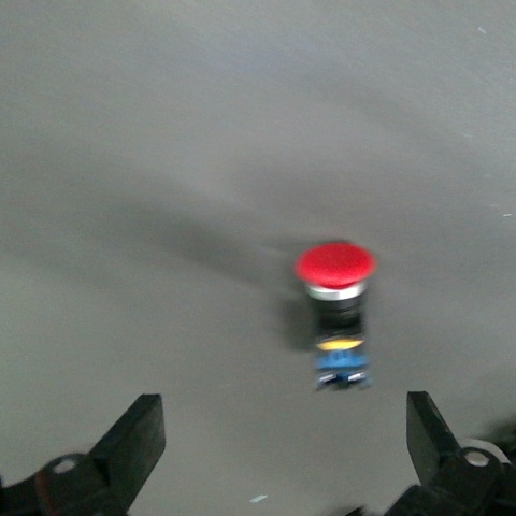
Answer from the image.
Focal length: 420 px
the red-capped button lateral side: right
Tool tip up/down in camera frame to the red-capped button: up
